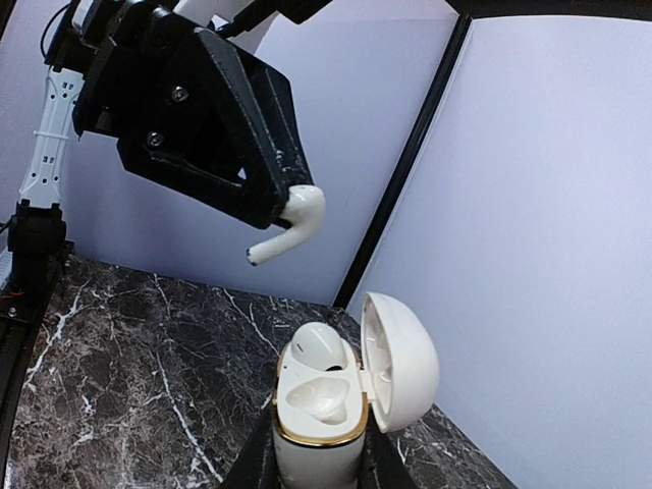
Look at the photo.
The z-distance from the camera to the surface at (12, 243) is 35.3 centimetres.
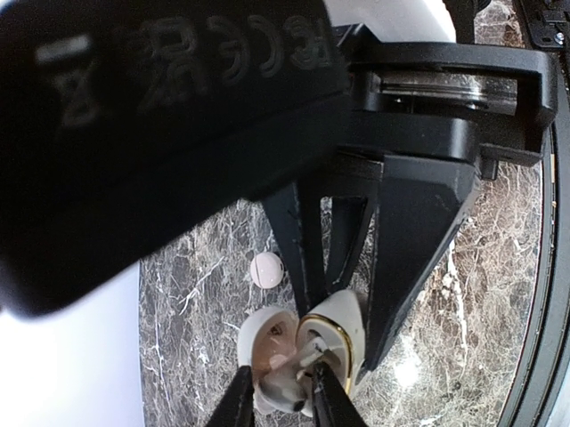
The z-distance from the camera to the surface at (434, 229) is 6.3 centimetres.
